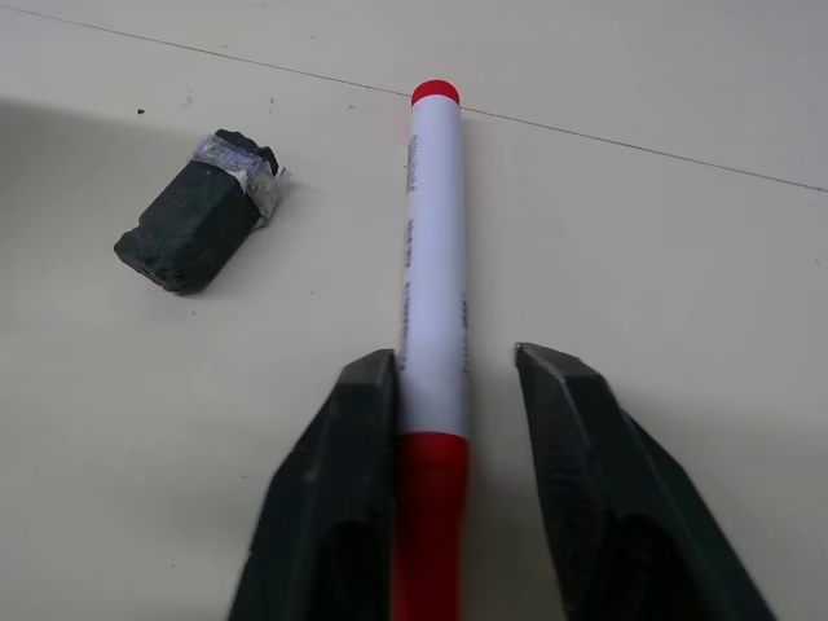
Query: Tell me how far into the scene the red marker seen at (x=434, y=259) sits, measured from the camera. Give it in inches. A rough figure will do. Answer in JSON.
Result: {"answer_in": 5}
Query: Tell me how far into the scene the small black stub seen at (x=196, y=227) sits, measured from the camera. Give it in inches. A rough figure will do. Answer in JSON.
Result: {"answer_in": 5}
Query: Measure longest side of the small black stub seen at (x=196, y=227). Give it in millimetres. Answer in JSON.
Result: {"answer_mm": 43}
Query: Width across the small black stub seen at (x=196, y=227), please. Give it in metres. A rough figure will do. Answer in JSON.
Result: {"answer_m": 0.02}
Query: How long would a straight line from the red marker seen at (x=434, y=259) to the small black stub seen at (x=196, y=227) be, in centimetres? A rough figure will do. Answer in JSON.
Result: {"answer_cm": 6}
